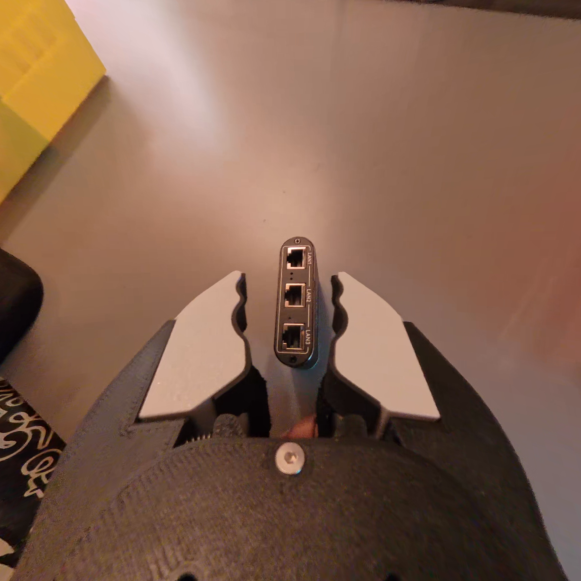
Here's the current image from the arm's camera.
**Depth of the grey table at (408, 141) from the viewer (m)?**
0.225 metres

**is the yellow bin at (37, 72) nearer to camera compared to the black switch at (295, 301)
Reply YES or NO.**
NO

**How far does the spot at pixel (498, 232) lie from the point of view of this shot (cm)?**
18.5 centimetres

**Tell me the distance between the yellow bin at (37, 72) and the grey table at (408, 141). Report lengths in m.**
0.399 metres

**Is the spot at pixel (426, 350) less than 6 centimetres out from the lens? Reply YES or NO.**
NO

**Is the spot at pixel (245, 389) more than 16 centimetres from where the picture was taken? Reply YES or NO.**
NO

